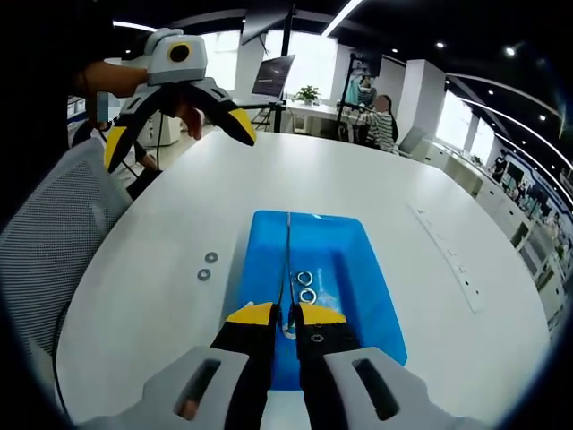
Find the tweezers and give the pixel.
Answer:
(287, 257)

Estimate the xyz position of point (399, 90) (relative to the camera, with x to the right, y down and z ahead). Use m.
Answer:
(2.534, -2.900, 2.987)

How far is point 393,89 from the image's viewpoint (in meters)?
3.011

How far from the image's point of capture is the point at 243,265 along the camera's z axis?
0.208 meters

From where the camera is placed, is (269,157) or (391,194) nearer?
(391,194)

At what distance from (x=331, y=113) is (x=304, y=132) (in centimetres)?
135.0

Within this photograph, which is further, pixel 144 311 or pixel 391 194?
pixel 391 194

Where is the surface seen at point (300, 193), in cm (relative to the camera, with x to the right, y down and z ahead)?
(2.3, -4.8, 34.8)

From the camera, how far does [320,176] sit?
0.419m

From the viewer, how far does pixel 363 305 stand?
0.528 feet

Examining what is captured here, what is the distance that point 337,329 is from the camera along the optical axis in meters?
0.075

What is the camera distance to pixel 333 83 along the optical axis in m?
3.305

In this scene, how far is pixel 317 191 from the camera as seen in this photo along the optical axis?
36.3cm

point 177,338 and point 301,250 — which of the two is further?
point 301,250

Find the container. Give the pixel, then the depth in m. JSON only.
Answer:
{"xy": [358, 252], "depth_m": 0.196}

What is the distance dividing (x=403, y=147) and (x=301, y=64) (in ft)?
9.750

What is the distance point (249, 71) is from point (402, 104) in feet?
11.173

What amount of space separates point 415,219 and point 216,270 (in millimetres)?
382

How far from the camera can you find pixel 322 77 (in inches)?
127.31
